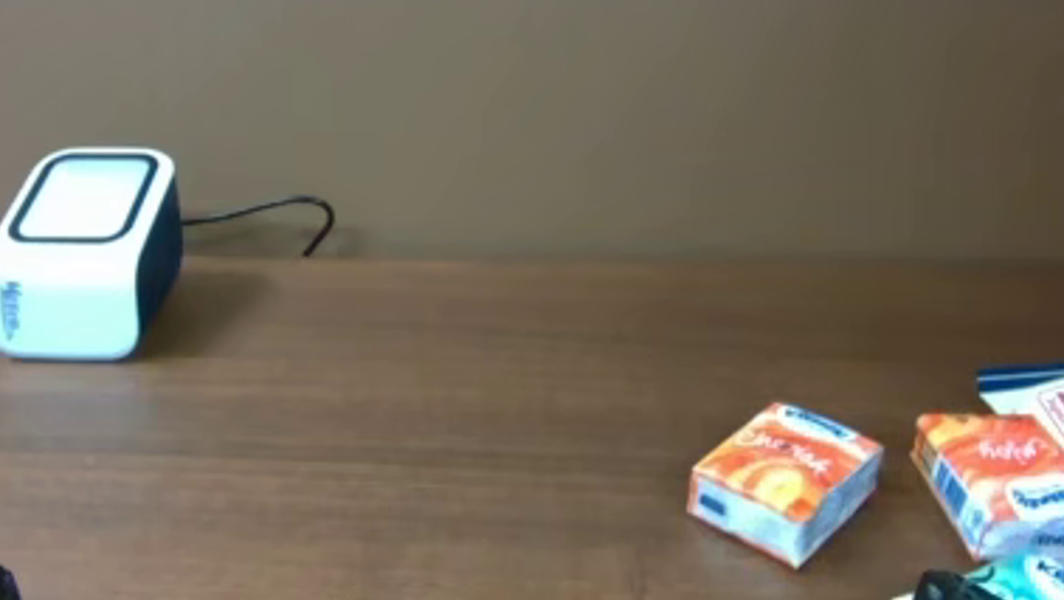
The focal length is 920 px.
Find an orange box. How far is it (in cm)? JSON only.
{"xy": [783, 480], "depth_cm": 36.7}
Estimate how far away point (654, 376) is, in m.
0.496
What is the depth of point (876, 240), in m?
0.630
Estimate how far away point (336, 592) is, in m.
0.353
